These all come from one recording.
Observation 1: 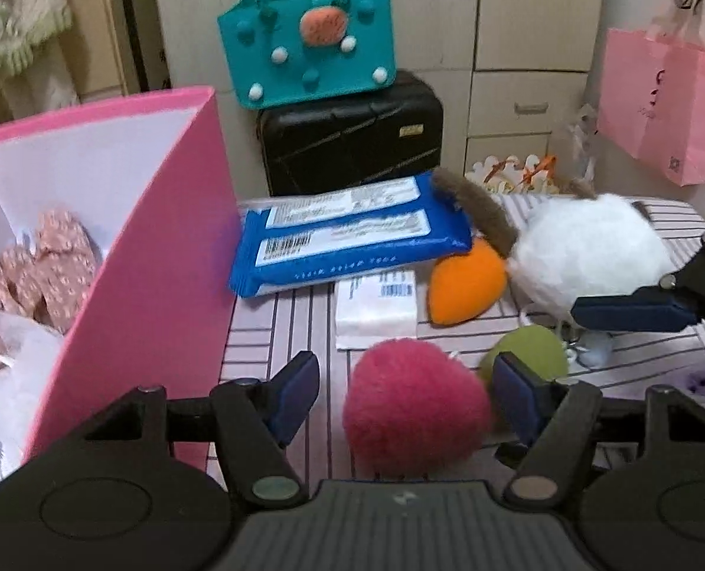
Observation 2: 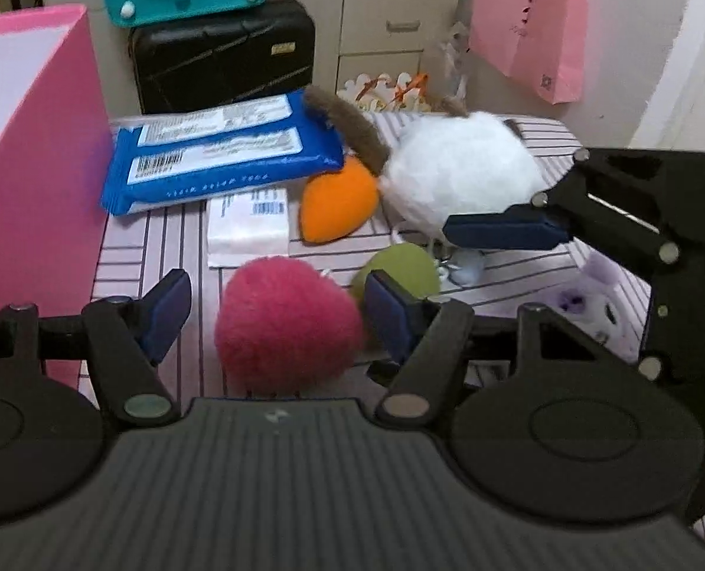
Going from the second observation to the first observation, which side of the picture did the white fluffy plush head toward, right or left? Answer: right
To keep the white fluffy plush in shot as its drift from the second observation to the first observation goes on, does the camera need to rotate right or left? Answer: right
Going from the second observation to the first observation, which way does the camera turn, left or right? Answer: left
